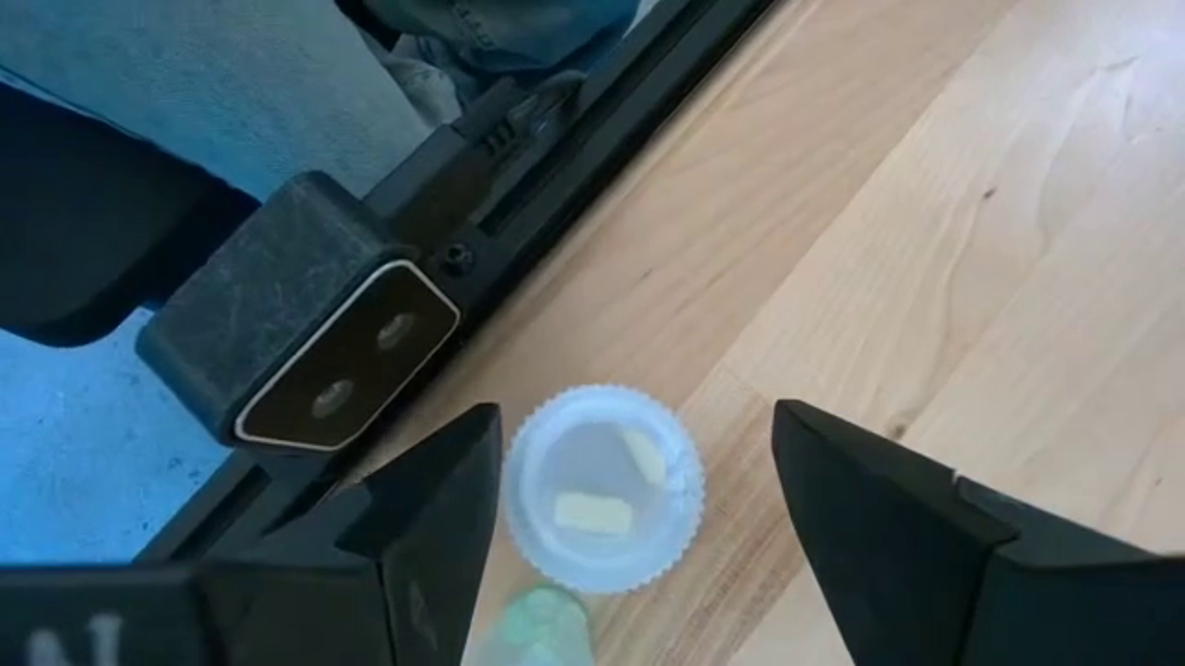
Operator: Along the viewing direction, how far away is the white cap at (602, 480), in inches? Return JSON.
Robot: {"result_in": 3.6}
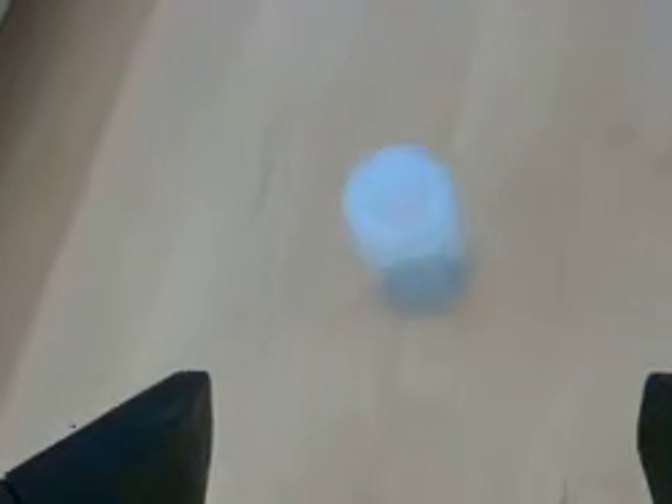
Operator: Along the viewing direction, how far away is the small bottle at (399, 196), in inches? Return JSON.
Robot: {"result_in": 10.0}
